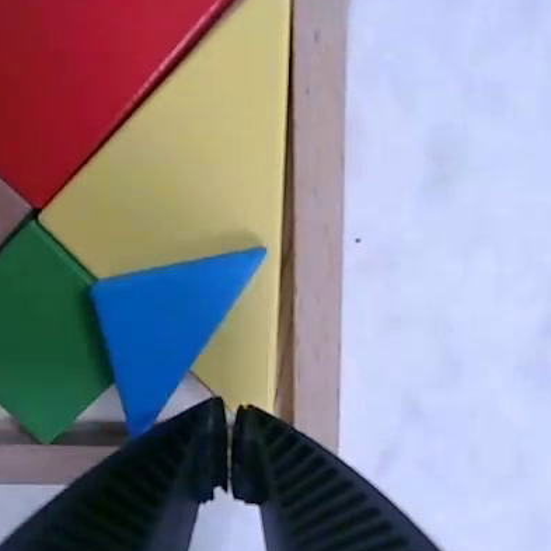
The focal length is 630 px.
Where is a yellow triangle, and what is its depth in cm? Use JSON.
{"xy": [185, 184], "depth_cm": 11.8}
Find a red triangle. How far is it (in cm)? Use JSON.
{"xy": [34, 69], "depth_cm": 11.3}
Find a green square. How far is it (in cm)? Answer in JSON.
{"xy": [21, 331], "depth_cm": 12.8}
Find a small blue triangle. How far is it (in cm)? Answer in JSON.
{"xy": [161, 314], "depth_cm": 12.2}
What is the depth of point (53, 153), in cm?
11.7
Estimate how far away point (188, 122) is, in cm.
11.5
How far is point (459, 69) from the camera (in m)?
0.12
